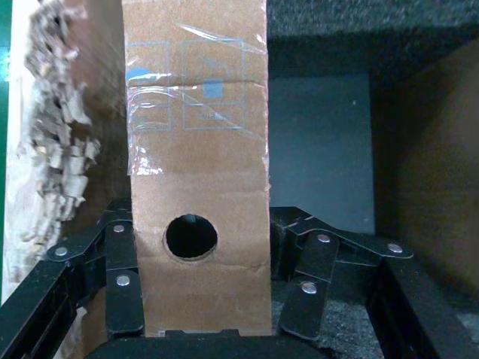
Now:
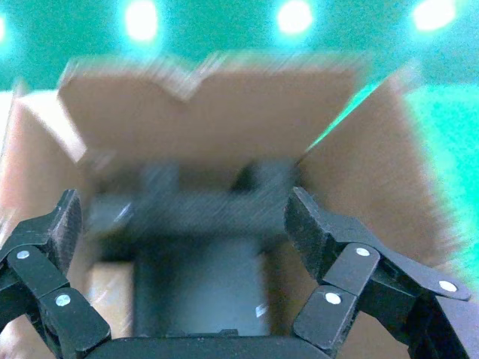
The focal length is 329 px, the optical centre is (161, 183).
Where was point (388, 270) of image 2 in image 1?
on the gripper
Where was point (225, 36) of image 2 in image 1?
out of view
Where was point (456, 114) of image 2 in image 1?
out of view
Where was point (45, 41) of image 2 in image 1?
out of view
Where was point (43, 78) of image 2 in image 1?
out of view
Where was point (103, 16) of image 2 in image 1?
out of view
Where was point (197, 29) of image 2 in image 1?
out of view
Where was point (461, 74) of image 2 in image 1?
out of view
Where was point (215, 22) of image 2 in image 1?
out of view
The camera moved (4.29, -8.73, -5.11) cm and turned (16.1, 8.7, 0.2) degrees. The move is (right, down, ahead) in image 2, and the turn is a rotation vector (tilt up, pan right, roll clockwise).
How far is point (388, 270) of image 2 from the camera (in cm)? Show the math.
Same point in image 1: it moves with the camera, so can't triangulate
Depth by eye ≈ 10.4 cm
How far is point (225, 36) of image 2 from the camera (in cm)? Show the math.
Same point in image 1: out of view, so can't triangulate
Depth by eye ≈ 46.8 cm
